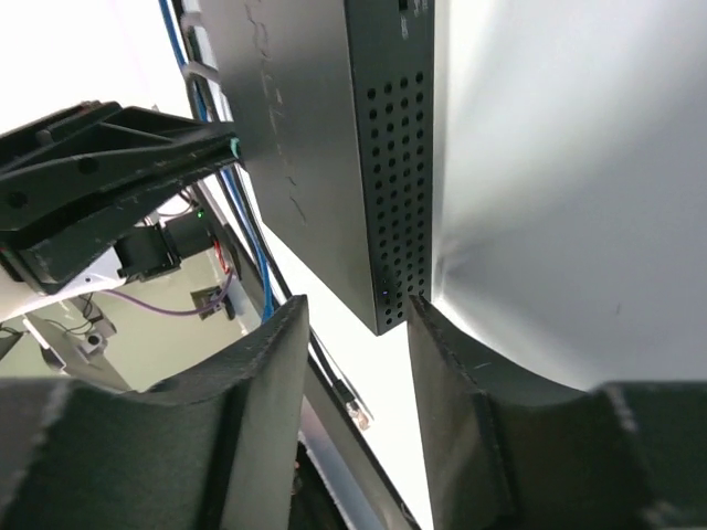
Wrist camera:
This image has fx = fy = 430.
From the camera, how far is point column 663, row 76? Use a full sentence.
Measured from the camera, point column 663, row 76 is 2.7 inches away.

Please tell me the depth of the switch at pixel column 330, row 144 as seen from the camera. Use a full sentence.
The depth at the switch at pixel column 330, row 144 is 5.1 inches.

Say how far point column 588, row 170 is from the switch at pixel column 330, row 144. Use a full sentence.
distance from point column 588, row 170 to the switch at pixel column 330, row 144 is roughly 2.8 inches

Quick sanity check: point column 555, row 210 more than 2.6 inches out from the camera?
yes

